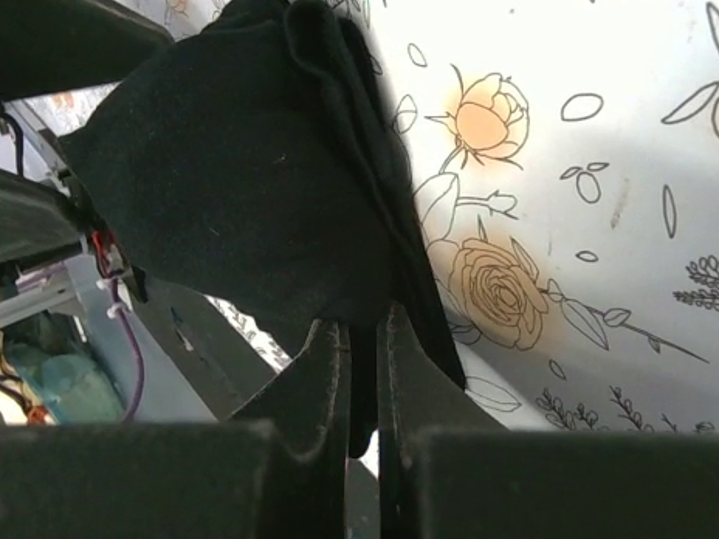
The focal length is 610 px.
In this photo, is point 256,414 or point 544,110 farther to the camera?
point 544,110

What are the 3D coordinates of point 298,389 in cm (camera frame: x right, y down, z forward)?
(-0.9, 1.8, 9.2)

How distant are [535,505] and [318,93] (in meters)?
0.12

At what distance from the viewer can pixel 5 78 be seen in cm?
20.0

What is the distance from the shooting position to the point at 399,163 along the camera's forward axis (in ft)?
0.47

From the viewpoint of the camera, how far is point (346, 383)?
97 mm

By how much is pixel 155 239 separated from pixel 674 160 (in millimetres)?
108

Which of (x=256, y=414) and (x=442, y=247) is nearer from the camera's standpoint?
(x=256, y=414)

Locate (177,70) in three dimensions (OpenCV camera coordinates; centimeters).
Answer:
(-4.2, -4.6, 13.9)

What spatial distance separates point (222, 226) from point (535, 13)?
0.08m

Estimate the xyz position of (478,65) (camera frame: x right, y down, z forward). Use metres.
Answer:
(0.022, -0.038, 0.112)

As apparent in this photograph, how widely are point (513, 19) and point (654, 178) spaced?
0.04 meters

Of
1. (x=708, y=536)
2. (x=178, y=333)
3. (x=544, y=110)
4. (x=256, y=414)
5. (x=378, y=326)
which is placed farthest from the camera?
(x=178, y=333)

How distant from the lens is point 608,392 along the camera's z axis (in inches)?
4.70

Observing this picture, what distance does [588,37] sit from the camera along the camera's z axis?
0.301ft

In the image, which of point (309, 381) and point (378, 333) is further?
point (378, 333)

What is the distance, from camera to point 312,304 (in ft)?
0.44

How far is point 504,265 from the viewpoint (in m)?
0.13

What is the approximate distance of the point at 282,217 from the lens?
136mm

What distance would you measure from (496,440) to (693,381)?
0.09 m

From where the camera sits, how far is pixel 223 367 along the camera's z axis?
0.34 m

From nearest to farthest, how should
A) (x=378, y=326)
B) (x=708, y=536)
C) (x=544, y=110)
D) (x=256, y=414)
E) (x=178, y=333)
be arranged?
(x=708, y=536)
(x=256, y=414)
(x=544, y=110)
(x=378, y=326)
(x=178, y=333)

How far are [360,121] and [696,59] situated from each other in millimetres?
73
